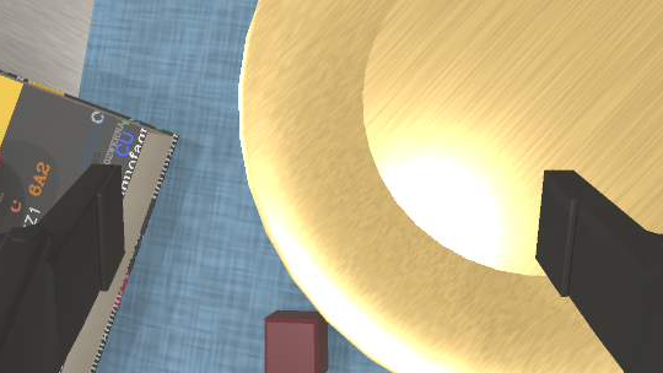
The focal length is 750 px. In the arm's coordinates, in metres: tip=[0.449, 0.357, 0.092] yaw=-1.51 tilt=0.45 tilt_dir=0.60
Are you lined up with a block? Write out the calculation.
Block: pixel (295, 345)
Going straight down, the gripper lands at: (401, 199)
Offset right in the picture ~ -0.041 m
Offset up in the picture ~ -0.057 m
Picture right, in the arm's axes = (cos(yaw), sin(yaw)) = (cos(-1.51), sin(-1.51)) = (0.061, -0.998)
Picture up, in the arm's axes = (-sin(yaw), cos(yaw)) = (0.998, 0.061)
Move = offset right * picture right + offset up * picture up = -0.041 * (0.061, -0.998) + (-0.057) * (0.998, 0.061) = (-0.059, 0.037) m
New position = tip + move = (0.449, 0.357) + (-0.059, 0.037) = (0.390, 0.394) m
Length of the move = sqrt((-0.059)**2 + 0.037**2) = 0.070 m
Lined up (within 0.02 m)? 0.070 >= 0.02, so no
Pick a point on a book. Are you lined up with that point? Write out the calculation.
Book: pixel (6, 141)
Going straight down, the gripper lands at: (401, 199)
Offset right in the picture ~ -0.167 m
Offset up in the picture ~ 0.023 m
Picture right, in the arm's axes = (cos(yaw), sin(yaw)) = (cos(-1.51), sin(-1.51)) = (0.061, -0.998)
Picture up, in the arm's axes = (-sin(yaw), cos(yaw)) = (0.998, 0.061)
Move = offset right * picture right + offset up * picture up = -0.167 * (0.061, -0.998) + 0.023 * (0.998, 0.061) = (0.013, 0.168) m
New position = tip + move = (0.449, 0.357) + (0.013, 0.168) = (0.462, 0.525) m
Length of the move = sqrt(0.013**2 + 0.168**2) = 0.169 m
Lined up (within 0.02 m)? 0.169 >= 0.02, so no
